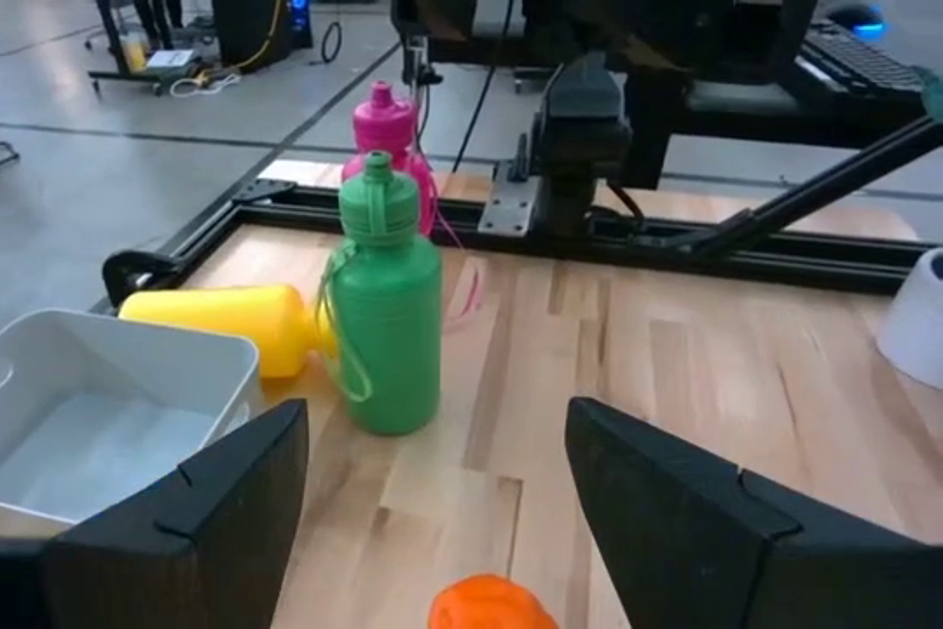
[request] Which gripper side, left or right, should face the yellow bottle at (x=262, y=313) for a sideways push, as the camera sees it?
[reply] Left.
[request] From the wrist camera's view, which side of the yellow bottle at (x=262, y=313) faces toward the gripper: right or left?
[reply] Right.
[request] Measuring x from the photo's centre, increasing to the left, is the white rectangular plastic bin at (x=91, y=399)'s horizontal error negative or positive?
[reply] Positive.
